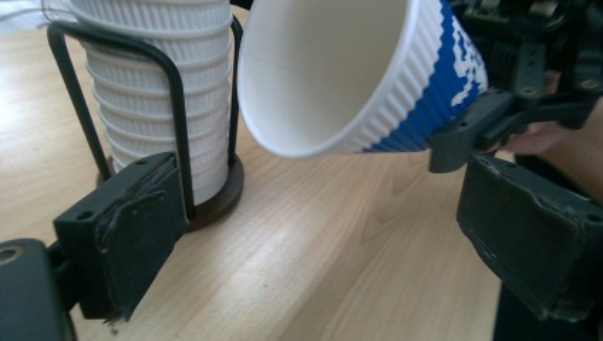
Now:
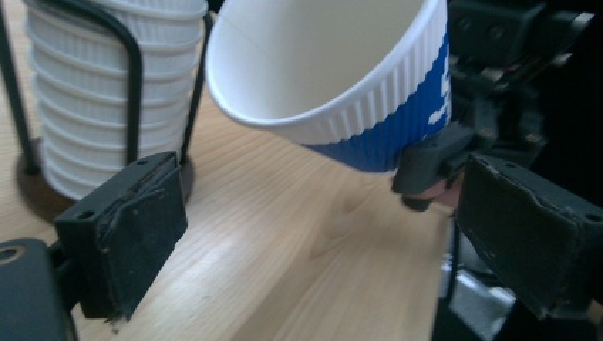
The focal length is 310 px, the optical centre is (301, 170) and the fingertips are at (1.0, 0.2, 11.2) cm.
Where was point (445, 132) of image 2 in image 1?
[477, 105]
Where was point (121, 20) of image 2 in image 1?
[158, 47]
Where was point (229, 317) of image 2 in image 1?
[287, 303]
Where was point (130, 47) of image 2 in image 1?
[168, 69]
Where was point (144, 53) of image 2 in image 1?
[181, 72]
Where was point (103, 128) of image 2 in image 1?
[157, 143]
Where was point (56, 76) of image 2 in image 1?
[114, 103]
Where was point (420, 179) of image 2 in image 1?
[455, 159]
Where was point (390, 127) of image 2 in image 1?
[416, 120]
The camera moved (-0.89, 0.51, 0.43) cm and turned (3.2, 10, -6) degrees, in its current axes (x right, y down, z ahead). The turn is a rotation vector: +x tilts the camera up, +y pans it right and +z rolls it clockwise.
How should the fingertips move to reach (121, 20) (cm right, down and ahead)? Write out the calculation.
In image 1: (158, 47)
Lens distortion: small
Corrected for the turn = (158, 47) rotated by (-3.2, -10, 6) degrees = (105, 37)
Parallax in y = 37 - 20 = 17 px
Pixels from centre = 37 - 170 = -133 px
Depth = (focal length * move down - pixels from centre * move ahead) / parallax = (310 * 0.51 - (-133) * 0.43) / 17 = (158.1 - (-57.19)) / 17 = 215.29 / 17 = 12.7 cm
Right of the camera = (x - centre x) * depth / focal length = (121 - 301) * 12.7 / 310 = -7.4 cm
Down from the camera = (y - centre y) * depth / focal length = (20 - 170) * 12.7 / 310 = -6.1 cm
Offset = (right, down, depth) - fingertips = (-7.4, -6.1, 12.7) - (1.0, 0.2, 11.2) = (-8.4, -6.3, 1.5) cm
If I closed now, would that point be between the fingertips? no
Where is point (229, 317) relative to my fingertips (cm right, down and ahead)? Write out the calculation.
In image 1: (287, 303)
Lens distortion: small
Corrected for the turn = (287, 303) rotated by (-3.2, -10, 6) degrees = (215, 323)
Parallax in x = 215 - 229 = -14 px
Pixels from centre = 215 - 301 = -86 px
Depth = (focal length * move right - pixels from centre * move ahead) / parallax = (310 * (-0.89) - (-86) * 0.43) / (-14) = (-275.9 - (-36.98)) / (-14) = -238.92 / (-14) = 17.1 cm
Right of the camera = (x - centre x) * depth / focal length = (229 - 301) * 17.1 / 310 = -4.0 cm
Down from the camera = (y - centre y) * depth / focal length = (317 - 170) * 17.1 / 310 = 8.1 cm
Offset = (right, down, depth) - fingertips = (-4.0, 8.1, 17.1) - (1.0, 0.2, 11.2) = (-5.0, 7.9, 5.9) cm
If I closed now, would that point be between the fingertips? no
